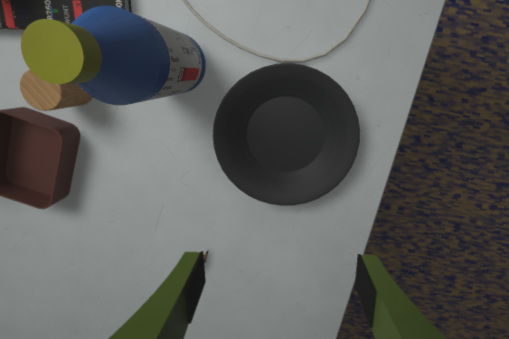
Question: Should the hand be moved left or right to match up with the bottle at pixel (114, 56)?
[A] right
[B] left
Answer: B

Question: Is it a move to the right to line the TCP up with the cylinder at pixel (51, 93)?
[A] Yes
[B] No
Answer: B

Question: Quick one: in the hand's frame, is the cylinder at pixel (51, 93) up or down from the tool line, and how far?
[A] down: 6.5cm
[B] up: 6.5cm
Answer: B

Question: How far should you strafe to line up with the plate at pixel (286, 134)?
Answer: Right: 0.6cm

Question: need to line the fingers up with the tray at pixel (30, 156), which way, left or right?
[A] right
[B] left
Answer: B

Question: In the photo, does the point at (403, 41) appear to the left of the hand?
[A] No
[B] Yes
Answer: A

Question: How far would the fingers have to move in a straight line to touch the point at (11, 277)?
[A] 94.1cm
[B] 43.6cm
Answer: B

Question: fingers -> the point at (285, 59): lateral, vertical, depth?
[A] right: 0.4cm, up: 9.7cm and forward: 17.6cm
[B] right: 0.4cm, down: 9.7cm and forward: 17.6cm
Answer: A

